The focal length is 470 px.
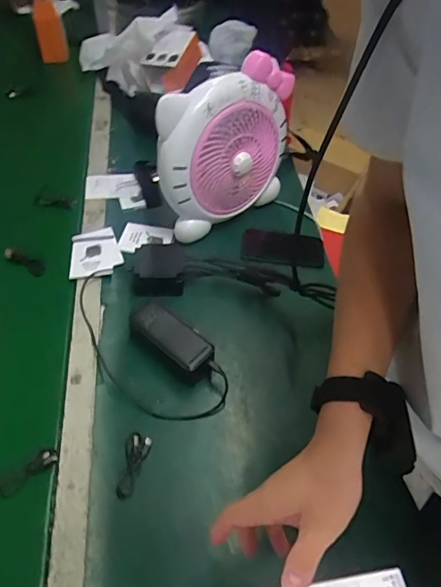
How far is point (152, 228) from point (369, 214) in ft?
1.608

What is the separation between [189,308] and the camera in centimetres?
74.9

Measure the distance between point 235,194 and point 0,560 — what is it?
69.4 cm

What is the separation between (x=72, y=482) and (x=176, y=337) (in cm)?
22.5

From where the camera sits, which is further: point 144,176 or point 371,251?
point 144,176

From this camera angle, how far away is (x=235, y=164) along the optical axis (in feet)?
2.463

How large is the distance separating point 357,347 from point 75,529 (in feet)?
1.260

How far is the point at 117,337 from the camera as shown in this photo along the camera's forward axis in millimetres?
696

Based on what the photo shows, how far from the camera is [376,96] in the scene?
1.071 ft

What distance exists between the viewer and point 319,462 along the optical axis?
372 millimetres

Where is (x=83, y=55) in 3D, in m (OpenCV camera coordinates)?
(-0.329, -0.571, 1.118)

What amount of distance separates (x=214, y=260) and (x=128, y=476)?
35.3 centimetres

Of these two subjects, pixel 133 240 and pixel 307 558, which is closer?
pixel 307 558

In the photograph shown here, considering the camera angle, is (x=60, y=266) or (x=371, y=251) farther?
(x=60, y=266)

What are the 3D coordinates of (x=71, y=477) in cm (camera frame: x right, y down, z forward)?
(-18.3, 22.6, 57.4)

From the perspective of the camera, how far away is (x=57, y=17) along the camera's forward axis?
111.3 centimetres

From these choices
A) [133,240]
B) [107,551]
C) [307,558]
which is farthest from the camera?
[133,240]

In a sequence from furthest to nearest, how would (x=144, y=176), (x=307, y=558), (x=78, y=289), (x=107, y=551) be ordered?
(x=144, y=176) > (x=78, y=289) > (x=107, y=551) > (x=307, y=558)

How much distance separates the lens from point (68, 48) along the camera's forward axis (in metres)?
1.185

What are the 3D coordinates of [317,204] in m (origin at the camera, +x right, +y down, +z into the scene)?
(0.397, -0.365, 1.914)

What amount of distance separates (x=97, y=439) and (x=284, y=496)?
31.5 cm

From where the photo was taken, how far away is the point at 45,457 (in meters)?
0.589

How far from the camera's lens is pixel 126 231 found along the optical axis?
83.7 centimetres
